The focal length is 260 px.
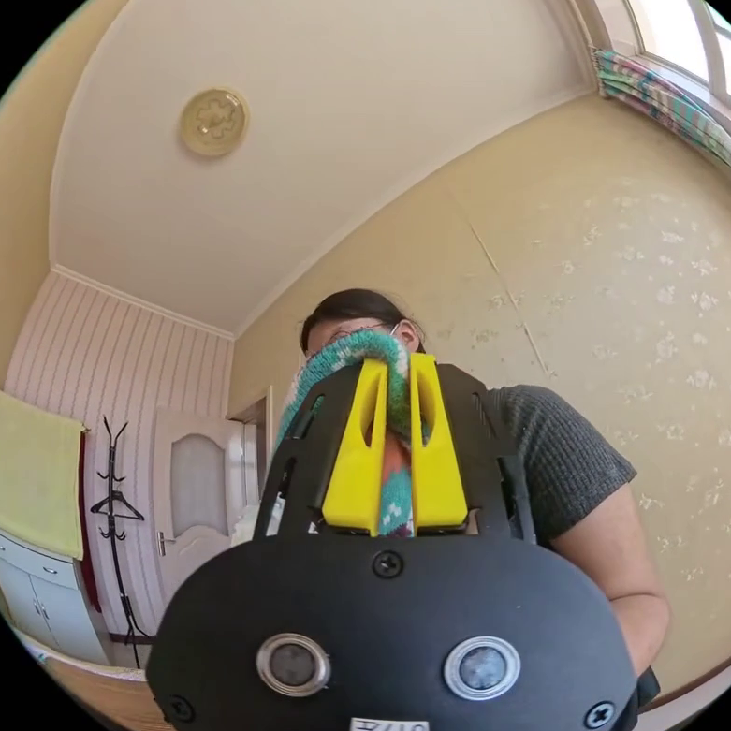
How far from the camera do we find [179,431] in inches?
80.10

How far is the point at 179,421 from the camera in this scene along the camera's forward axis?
81.58 inches

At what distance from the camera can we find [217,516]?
1.982m

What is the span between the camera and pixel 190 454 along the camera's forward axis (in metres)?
2.038

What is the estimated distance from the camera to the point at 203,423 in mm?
2231

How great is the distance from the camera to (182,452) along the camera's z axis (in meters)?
1.995
